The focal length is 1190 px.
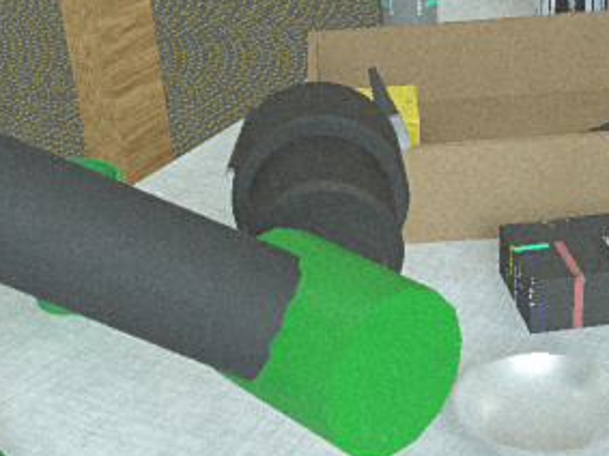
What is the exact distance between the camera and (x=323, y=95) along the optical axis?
1.888 feet

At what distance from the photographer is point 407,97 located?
1.045 meters

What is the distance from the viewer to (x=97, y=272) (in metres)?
0.419

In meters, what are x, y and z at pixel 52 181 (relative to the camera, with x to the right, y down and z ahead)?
(-0.088, -0.016, 0.422)

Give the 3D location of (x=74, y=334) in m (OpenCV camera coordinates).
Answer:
(-0.156, 0.072, 0.808)

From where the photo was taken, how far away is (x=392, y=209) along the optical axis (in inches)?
20.27

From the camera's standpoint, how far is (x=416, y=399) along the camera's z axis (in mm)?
435

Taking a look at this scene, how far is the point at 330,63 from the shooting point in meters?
1.135

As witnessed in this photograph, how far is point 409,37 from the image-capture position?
112.3 centimetres

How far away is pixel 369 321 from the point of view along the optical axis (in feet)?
1.328

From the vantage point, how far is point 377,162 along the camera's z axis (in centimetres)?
55.1
